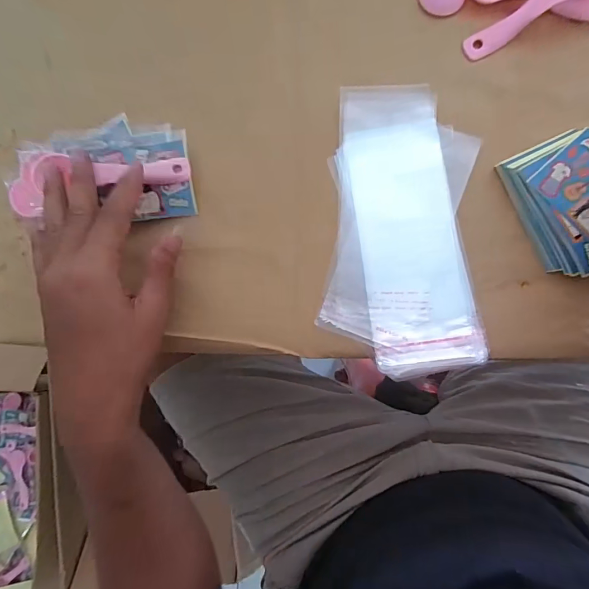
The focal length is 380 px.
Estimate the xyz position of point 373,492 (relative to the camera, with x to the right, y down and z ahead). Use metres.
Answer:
(0.085, 0.212, 0.398)

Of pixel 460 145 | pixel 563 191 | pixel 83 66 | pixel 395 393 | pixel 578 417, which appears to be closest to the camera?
pixel 563 191

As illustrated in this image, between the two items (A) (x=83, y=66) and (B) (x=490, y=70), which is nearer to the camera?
(B) (x=490, y=70)

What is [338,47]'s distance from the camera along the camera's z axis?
12.96 inches

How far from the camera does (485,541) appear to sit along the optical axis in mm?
301

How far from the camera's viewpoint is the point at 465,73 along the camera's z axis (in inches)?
12.15

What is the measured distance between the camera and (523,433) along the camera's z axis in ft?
1.407

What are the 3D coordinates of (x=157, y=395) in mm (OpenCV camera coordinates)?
(-166, 125, 481)

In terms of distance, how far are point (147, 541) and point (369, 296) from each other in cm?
24.7

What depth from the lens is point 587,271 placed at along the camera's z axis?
0.858ft

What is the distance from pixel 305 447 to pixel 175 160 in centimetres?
33.5

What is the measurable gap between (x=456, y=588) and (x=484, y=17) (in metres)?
0.441

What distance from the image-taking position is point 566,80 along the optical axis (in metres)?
0.295

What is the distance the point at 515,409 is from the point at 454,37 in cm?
39.4

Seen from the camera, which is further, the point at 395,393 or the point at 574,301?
the point at 395,393

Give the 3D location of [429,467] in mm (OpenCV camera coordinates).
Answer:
(142, 181, 385)

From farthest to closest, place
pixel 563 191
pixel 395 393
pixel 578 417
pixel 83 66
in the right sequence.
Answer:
pixel 395 393
pixel 578 417
pixel 83 66
pixel 563 191

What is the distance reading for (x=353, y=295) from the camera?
29.3cm

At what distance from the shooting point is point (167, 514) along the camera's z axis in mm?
306

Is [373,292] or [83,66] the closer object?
[373,292]

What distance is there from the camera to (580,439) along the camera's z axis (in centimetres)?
43.7

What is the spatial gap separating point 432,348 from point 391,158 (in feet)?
0.492

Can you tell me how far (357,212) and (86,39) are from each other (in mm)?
296
